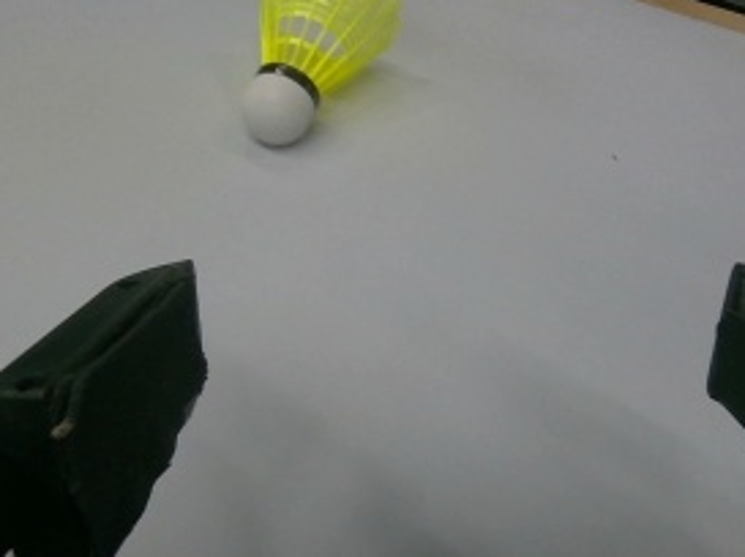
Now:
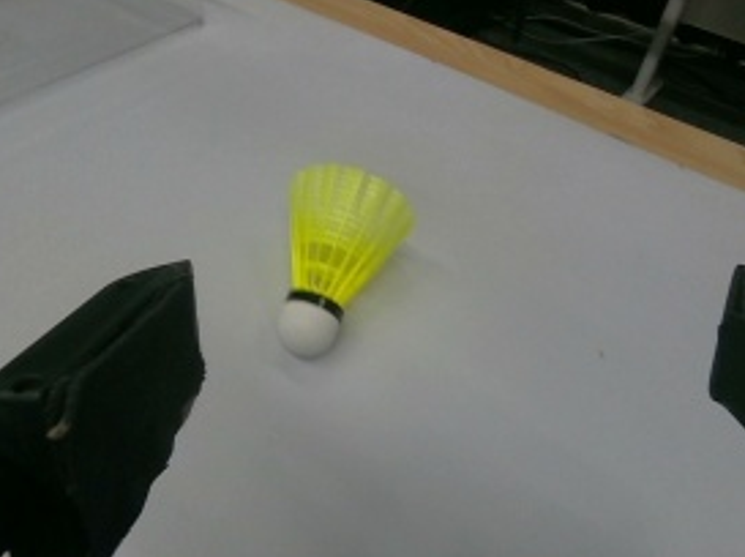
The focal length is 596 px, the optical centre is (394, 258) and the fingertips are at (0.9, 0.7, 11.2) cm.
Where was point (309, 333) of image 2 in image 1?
[280, 109]
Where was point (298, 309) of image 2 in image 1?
[268, 81]
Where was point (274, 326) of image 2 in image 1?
[241, 113]
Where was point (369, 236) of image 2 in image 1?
[348, 11]
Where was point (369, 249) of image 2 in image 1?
[348, 28]
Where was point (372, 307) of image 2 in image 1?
[349, 109]
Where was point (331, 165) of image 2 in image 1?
out of view
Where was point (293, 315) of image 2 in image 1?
[262, 87]
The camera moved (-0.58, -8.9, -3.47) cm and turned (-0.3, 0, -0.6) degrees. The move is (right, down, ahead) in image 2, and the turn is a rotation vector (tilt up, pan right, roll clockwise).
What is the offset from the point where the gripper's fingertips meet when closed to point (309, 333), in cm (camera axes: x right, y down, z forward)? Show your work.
Same point in image 1: (280, 109)
Lens distortion: small
With the camera's turn undone = (280, 109) rotated by (0.3, 0, 0.6) degrees = (281, 104)
Parallax in y = 104 − 333 = -229 px
Pixels from centre = 104 − 258 = -154 px
Depth = (focal length × move down − pixels from centre × move ahead) ÷ parallax = (596 × (-8.9) − (-154) × (-3.47)) ÷ (-229) = (-5304.4 − 534.38) ÷ (-229) = -5838.78 ÷ (-229) = 25.5 cm
Right of the camera = (x − centre x) × depth ÷ focal length = (309 − 394) × 25.5 ÷ 596 = -3.6 cm
Down from the camera = (y − centre y) × depth ÷ focal length = (333 − 258) × 25.5 ÷ 596 = 3.2 cm
Offset = (right, down, depth) − fingertips = (-3.6, 3.2, 25.5) − (0.9, 0.7, 11.2) = (-4.5, 2.5, 14.3) cm
Between the fingers? no
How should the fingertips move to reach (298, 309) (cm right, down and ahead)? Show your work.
Same point in image 1: (268, 81)
Lens distortion: small
With the camera's turn undone = (268, 81) rotated by (0.3, 0, 0.6) degrees = (270, 76)
Parallax in y = 76 − 309 = -233 px
Pixels from centre = 76 − 258 = -182 px
Depth = (focal length × move down − pixels from centre × move ahead) ÷ parallax = (596 × (-8.9) − (-182) × (-3.47)) ÷ (-233) = (-5304.4 − 631.54) ÷ (-233) = -5935.94 ÷ (-233) = 25.5 cm
Right of the camera = (x − centre x) × depth ÷ focal length = (298 − 394) × 25.5 ÷ 596 = -4.1 cm
Down from the camera = (y − centre y) × depth ÷ focal length = (309 − 258) × 25.5 ÷ 596 = 2.2 cm
Offset = (right, down, depth) − fingertips = (-4.1, 2.2, 25.5) − (0.9, 0.7, 11.2) = (-5.0, 1.5, 14.3) cm
Between the fingers? no
